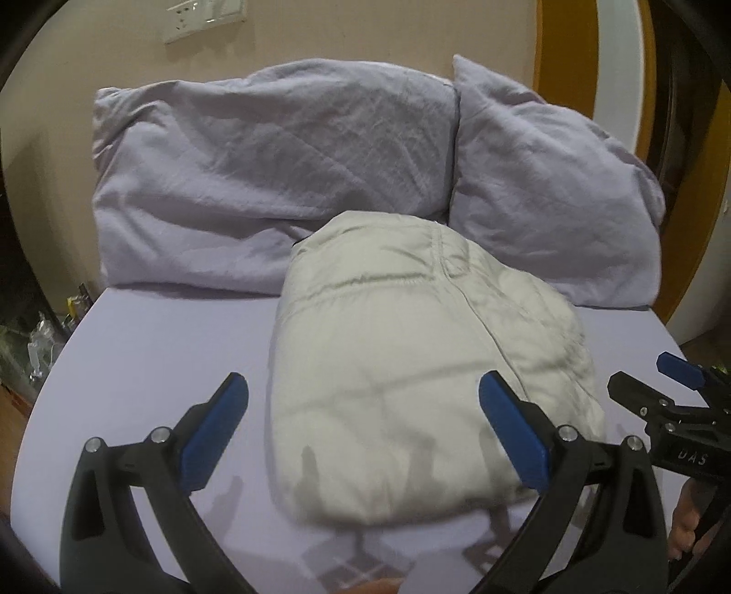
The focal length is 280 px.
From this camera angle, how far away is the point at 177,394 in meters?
0.231

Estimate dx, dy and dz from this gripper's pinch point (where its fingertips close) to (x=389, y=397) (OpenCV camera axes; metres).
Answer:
(0.014, 0.022, 0.018)

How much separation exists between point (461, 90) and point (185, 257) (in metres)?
0.443

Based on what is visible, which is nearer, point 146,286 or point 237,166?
point 237,166

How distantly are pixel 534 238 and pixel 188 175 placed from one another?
1.580 feet

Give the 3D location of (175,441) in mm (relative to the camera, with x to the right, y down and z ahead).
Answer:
(-57, 44, 61)

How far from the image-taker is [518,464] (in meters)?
0.070

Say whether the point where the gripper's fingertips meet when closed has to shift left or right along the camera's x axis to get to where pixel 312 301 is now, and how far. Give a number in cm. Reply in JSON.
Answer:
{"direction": "left", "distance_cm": 3.9}

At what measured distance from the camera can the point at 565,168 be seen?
287mm

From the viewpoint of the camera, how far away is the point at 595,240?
31.9 cm

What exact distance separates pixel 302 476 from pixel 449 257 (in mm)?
200

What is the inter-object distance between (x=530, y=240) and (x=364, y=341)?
1.022 ft

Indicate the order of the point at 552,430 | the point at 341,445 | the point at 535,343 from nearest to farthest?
the point at 552,430 < the point at 341,445 < the point at 535,343

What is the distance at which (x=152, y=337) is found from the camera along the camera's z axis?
0.285 m

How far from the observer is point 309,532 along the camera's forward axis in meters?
0.152

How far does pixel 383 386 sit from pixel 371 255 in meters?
0.111

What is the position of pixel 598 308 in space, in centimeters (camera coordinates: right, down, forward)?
(42.7, 2.4, 37.6)

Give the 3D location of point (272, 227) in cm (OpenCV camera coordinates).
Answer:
(-11.8, -8.7, 34.2)

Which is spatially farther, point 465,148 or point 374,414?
point 465,148

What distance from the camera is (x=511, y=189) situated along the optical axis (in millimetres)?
324

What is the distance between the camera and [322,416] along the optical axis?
0.499 ft

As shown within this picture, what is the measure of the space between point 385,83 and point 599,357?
471mm

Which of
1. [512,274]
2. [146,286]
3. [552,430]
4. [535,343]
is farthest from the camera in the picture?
[146,286]

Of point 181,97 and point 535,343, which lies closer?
point 535,343

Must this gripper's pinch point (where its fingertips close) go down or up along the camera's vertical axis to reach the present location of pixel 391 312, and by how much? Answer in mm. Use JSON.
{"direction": "up", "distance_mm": 24}

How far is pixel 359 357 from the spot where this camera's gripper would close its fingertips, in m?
0.036

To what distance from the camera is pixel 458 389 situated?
0.145 meters
